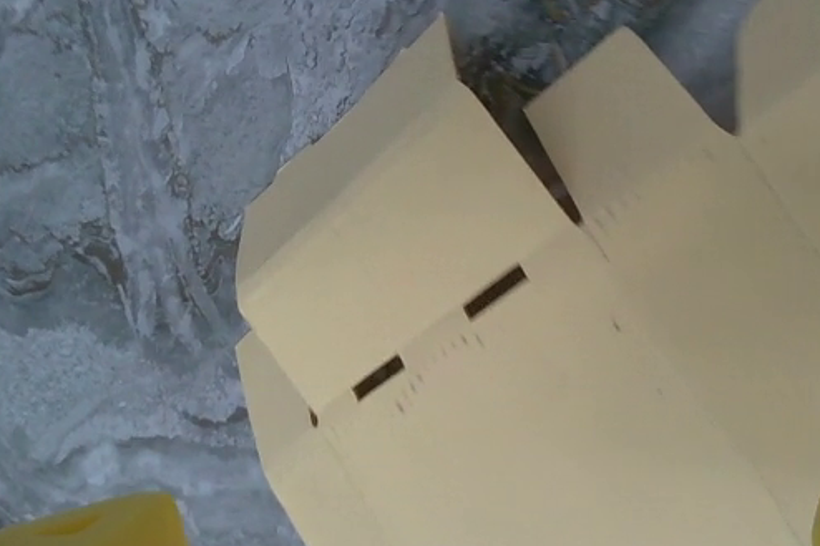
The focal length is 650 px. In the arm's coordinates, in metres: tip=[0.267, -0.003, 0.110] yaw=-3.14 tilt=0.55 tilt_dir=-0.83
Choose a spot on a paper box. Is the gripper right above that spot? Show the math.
Paper box: at (623, 419)
Where the gripper would land: (609, 400)
Gap right in the image ~ 0.003 m
Gap up in the image ~ -0.004 m
Image right, in the arm's axes = (cos(yaw), sin(yaw)) = (cos(-3.14), sin(-3.14)) = (-1.000, -0.002)
Image up, in the arm's axes = (-sin(yaw), cos(yaw)) = (0.002, -1.000)
Move = gap right * image right + gap up * image up = 0.003 * (-1.000, -0.002) + (-0.004) * (0.002, -1.000) = (-0.003, 0.004) m
New position = tip + move = (0.267, -0.003) + (-0.003, 0.004) = (0.264, 0.001) m
Distance to move = sqrt((-0.003)**2 + 0.004**2) = 0.005 m
Lined up (within 0.02 m)? 0.005 < 0.02, so yes
